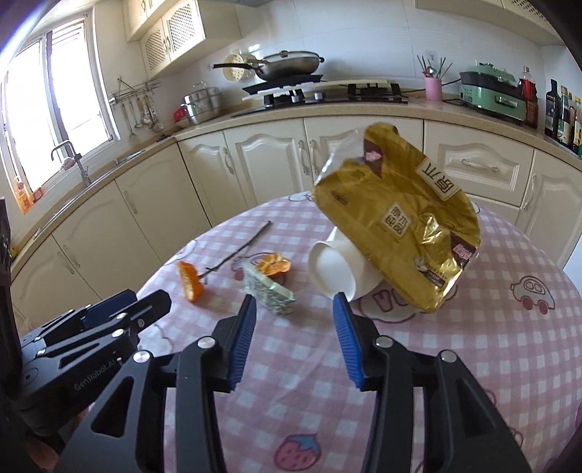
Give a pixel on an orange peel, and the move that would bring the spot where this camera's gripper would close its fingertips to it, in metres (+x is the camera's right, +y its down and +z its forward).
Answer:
(190, 281), offset (-0.100, -0.001, 0.068)

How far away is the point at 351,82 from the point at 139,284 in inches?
54.47

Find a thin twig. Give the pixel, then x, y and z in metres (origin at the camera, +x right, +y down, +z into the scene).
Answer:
(233, 254), at (-0.069, 0.012, 0.251)

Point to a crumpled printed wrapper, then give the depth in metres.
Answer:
(269,292), 0.173 metres

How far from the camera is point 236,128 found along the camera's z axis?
0.834 m

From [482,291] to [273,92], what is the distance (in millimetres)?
999

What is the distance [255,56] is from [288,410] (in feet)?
5.300

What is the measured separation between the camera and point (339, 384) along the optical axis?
0.416ft

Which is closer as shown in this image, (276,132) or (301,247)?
(301,247)

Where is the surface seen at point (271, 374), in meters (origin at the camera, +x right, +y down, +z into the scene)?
(-0.016, 0.094, 0.141)

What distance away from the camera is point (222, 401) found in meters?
0.126

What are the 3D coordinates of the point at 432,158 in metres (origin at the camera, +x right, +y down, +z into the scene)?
(0.427, -0.262, 0.556)

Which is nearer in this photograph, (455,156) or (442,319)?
(442,319)

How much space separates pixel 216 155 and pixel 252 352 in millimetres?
1043

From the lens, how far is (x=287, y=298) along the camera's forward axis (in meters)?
0.164

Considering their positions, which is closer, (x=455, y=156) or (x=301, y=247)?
(x=301, y=247)

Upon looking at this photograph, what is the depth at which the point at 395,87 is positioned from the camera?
26.67 inches

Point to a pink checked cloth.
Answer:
(490,346)

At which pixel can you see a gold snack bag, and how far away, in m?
(400, 225), 0.144 m

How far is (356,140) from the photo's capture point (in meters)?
0.145

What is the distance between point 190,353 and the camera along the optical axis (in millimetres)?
68

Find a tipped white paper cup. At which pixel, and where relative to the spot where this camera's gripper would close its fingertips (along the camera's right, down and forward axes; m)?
(333, 266), offset (0.029, -0.020, 0.036)

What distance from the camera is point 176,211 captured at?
46.07 inches
